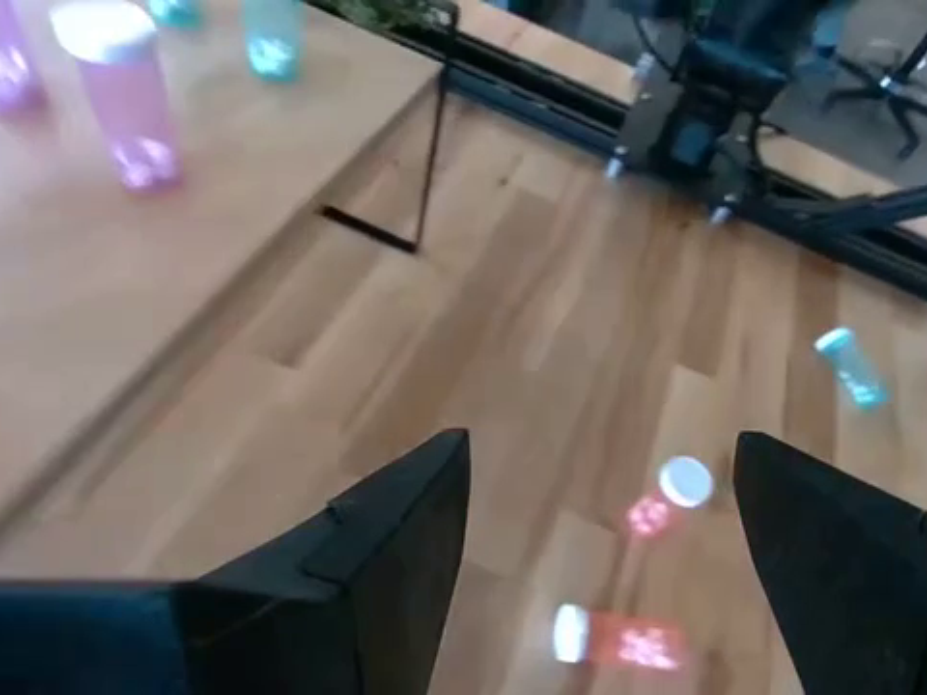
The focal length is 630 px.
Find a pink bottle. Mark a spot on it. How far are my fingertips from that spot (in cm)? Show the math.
Where the fingertips would meet: at (616, 462), depth ≈ 11.0 cm
Pink bottle: at (118, 56), depth ≈ 19.6 cm
Ahead = object depth - fingertip depth = 19.6 - 11.0 = 8.6 cm
Right of the fingertips ≈ -14.9 cm
Down from the fingertips ≈ -11.3 cm
Distance = √(ahead² + right² + down²) = √(8.6² + (-14.9)² + (-11.3)²) = 20.6 cm
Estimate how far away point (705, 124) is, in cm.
54.4
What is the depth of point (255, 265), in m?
0.235
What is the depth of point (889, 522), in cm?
7.2
